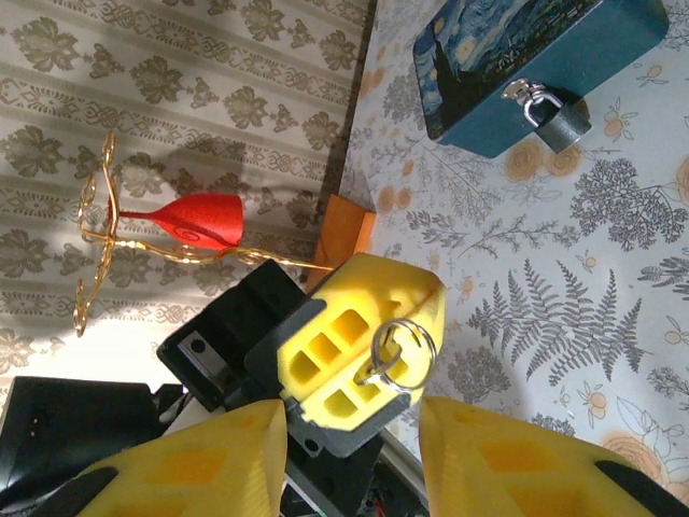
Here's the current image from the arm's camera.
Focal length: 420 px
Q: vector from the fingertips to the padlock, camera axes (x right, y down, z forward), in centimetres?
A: (17.1, -13.8, 23.3)
